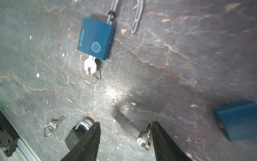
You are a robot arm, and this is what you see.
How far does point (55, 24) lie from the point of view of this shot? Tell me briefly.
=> 129 millimeters from the camera.
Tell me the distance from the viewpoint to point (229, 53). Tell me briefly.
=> About 72 millimeters from the camera.
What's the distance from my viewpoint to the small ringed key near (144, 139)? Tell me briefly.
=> 104 millimeters, roughly.
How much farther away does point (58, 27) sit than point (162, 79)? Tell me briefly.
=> by 38 millimeters
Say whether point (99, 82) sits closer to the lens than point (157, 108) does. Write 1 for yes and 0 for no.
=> 0
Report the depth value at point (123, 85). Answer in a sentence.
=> I'd estimate 105 millimeters.
